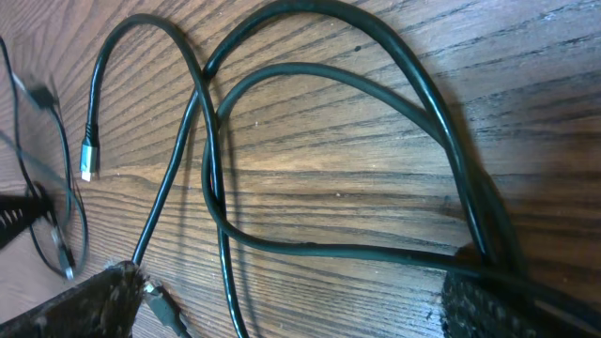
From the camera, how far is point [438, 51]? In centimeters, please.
8.8 cm

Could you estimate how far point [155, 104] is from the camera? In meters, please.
0.172 m

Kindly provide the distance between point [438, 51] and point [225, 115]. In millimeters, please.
91 mm

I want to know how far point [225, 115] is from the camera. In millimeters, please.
141 mm

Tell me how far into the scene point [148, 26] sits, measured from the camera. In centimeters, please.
16.2 cm

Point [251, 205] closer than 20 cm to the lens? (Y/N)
Y

